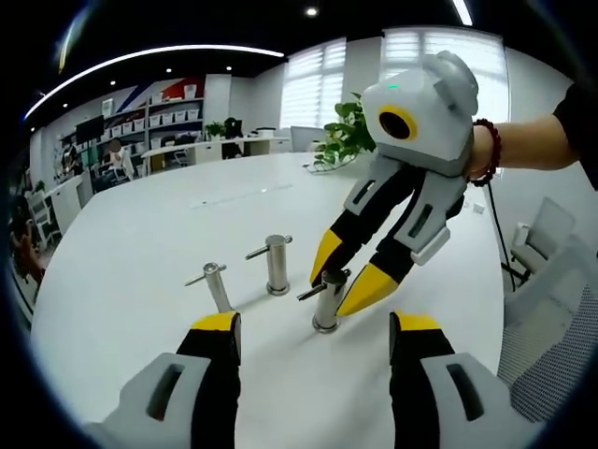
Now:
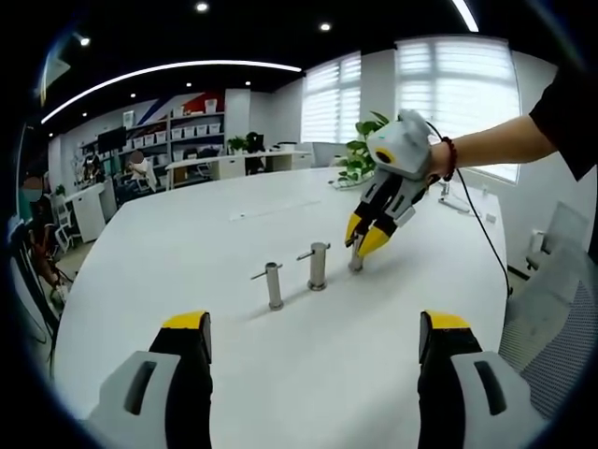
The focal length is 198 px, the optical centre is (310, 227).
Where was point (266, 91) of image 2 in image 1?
[247, 76]
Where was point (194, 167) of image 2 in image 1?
[171, 155]
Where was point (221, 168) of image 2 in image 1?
[198, 155]
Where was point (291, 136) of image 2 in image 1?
[271, 121]
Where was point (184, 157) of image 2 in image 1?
[162, 145]
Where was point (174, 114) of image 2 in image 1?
[152, 101]
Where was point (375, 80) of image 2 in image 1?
[359, 67]
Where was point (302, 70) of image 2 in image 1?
[284, 56]
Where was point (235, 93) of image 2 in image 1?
[216, 78]
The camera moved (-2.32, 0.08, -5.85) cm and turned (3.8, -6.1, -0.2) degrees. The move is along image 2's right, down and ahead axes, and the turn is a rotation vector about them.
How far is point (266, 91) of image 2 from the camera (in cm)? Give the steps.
In image 1: (247, 76)
Lens distortion: too large to triangulate
Estimated depth ≈ 489.3 cm
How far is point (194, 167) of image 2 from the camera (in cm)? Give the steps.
In image 1: (171, 155)
Lens distortion: too large to triangulate
Estimated depth ≈ 385.1 cm
